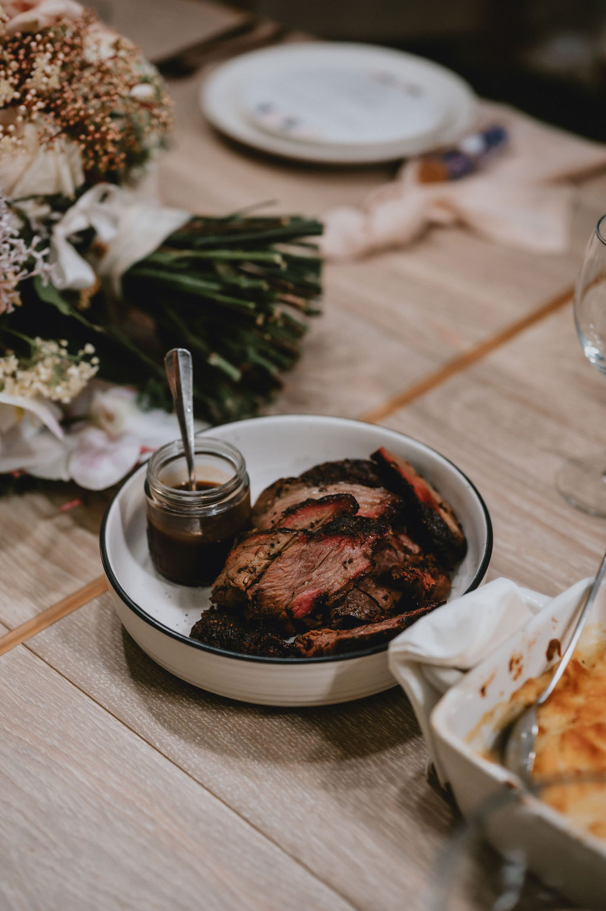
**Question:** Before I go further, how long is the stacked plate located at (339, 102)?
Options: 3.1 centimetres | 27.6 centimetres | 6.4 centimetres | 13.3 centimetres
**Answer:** 27.6 centimetres

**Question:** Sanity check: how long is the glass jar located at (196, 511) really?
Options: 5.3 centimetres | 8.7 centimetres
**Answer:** 8.7 centimetres

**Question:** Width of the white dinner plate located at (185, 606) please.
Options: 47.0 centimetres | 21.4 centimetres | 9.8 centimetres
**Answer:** 21.4 centimetres

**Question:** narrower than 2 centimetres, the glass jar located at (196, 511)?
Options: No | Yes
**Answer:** No

